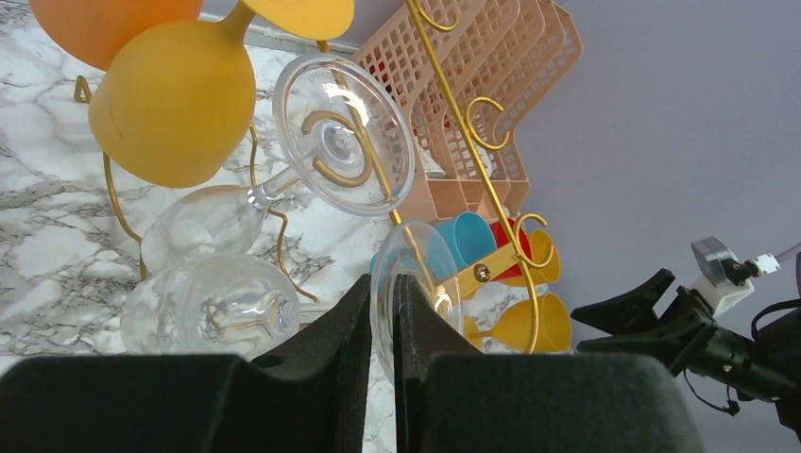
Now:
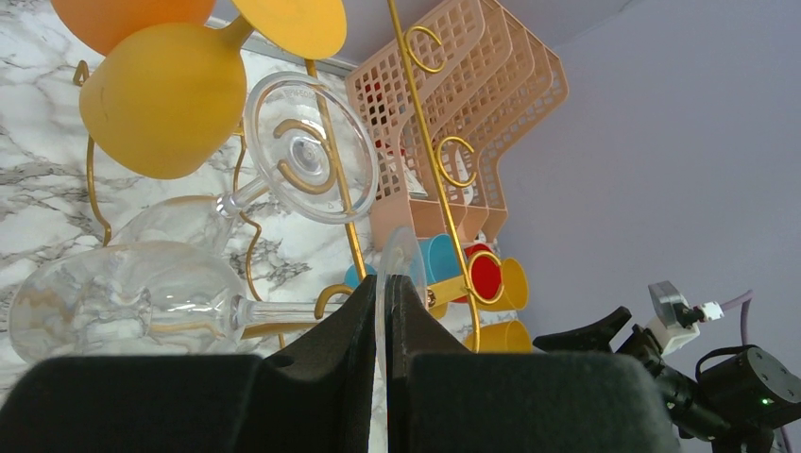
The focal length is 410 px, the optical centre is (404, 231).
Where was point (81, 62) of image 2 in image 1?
[80, 78]
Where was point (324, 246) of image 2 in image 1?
[345, 237]
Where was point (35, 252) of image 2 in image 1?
[57, 272]
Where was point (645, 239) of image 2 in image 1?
[678, 196]
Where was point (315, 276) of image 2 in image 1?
[339, 269]
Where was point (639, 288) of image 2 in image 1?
[681, 247]
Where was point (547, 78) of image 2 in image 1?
[559, 37]
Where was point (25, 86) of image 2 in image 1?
[26, 105]
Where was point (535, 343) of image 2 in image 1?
[573, 315]
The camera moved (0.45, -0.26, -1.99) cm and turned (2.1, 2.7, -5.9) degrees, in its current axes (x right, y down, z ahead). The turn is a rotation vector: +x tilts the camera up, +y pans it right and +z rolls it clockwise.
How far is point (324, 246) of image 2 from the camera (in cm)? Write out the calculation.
Same point in image 1: (345, 237)
Lens distortion: small
Without the rotation = (345, 237) rotated by (-2.1, -2.7, 5.9) degrees = (324, 245)
Shift in y = 245 - 246 = -1 px, too small to triangulate
Depth by eye ≈ 59.9 cm
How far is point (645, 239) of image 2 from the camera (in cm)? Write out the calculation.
Same point in image 1: (678, 196)
Lens distortion: small
Without the rotation = (678, 196) rotated by (-2.1, -2.7, 5.9) degrees = (652, 238)
Shift in x = 652 - 645 = 7 px, too small to triangulate
Depth by eye ≈ 83.4 cm
